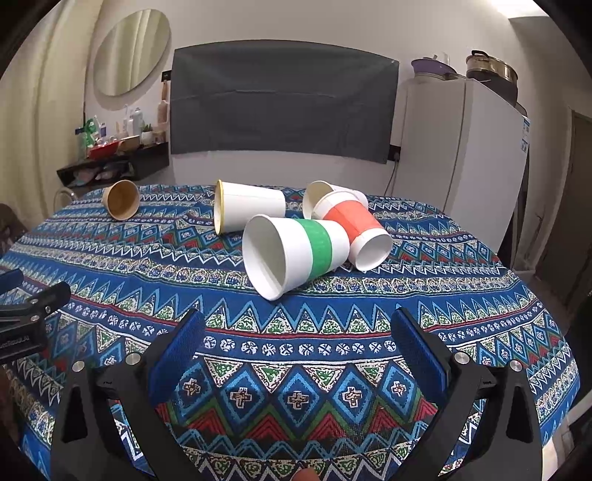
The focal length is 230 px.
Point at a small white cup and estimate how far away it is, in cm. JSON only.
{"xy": [299, 241], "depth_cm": 18.5}
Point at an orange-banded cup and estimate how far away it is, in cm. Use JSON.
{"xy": [370, 242], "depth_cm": 23.5}
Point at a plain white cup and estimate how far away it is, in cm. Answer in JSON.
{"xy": [317, 189], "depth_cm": 32.6}
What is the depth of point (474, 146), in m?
0.56
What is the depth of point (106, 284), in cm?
18.7
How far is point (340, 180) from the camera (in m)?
1.15
